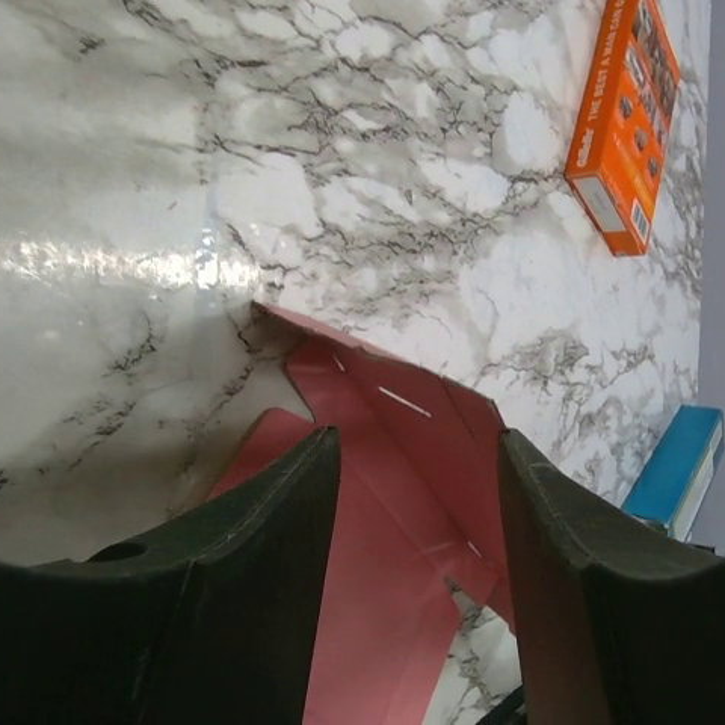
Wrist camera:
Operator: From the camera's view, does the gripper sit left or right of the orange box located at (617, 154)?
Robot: Left
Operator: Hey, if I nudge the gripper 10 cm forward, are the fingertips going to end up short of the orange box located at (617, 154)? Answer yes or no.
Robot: Yes
